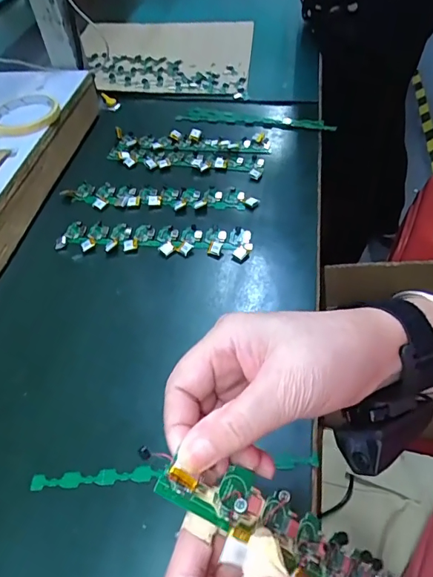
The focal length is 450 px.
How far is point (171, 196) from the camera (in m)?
0.564
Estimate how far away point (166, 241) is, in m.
0.514
